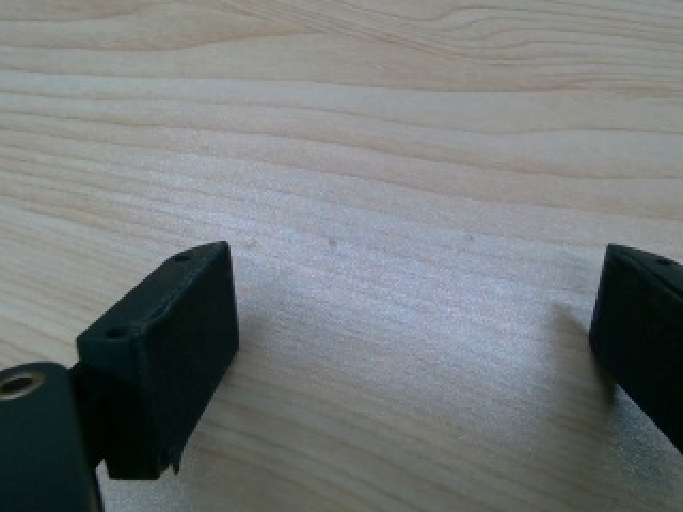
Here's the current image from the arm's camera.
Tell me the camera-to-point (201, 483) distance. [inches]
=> 3.6
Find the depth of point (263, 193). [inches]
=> 4.8
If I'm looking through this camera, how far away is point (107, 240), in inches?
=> 4.6
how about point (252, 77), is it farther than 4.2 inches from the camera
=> Yes
